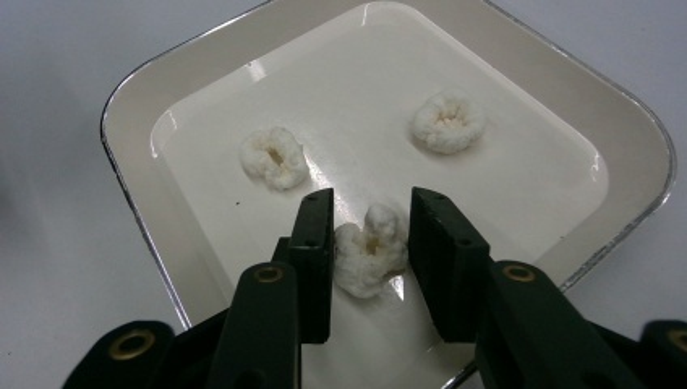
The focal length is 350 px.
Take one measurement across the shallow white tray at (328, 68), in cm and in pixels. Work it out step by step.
Physical size: about 17.1 cm
Edges: (119, 174), (657, 121)
Apparent size = sqrt((657 - 119)^2 + (174 - 121)^2) = 541 px
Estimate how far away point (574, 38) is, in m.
0.153
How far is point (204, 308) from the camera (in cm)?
10.2
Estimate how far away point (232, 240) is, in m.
0.118
